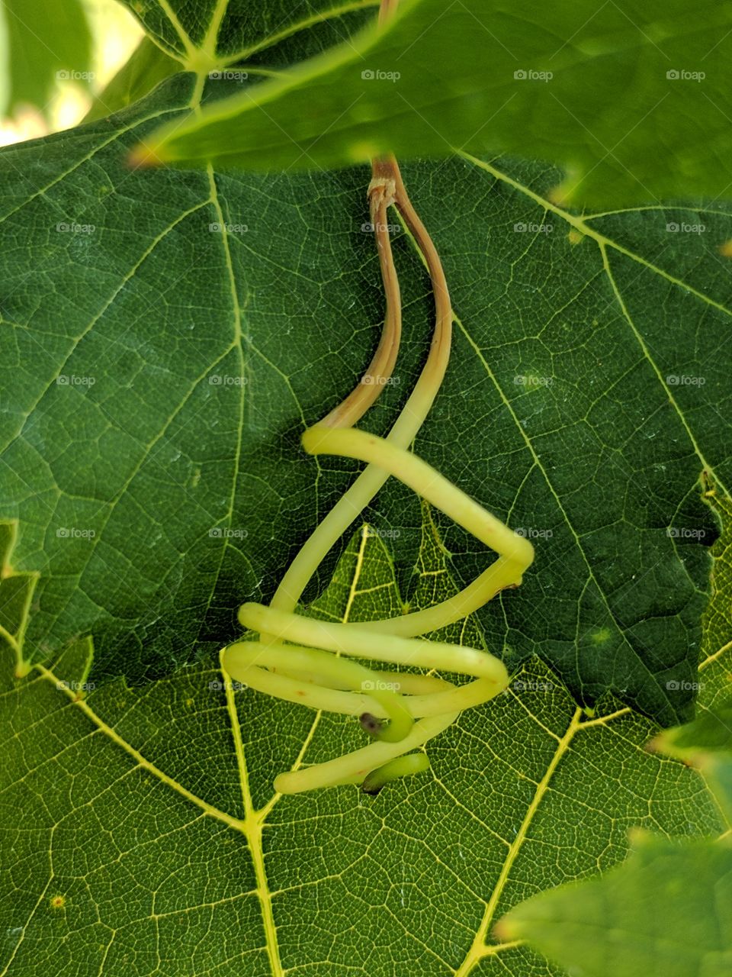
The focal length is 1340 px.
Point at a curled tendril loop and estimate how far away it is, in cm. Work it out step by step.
Position in the image: (379, 641)
Edges: (364, 788), (393, 162)
Span in pixels = √((393 − 364)² + (788 − 162)²) = 627 px
Real span ≈ 6.1 cm
Distance from the camera = focal length × real span / span in pixels = 1340 × 6.1 / 627 = 13.0 cm
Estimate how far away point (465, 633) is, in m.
0.165
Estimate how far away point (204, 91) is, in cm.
13.4
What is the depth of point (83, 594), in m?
0.124
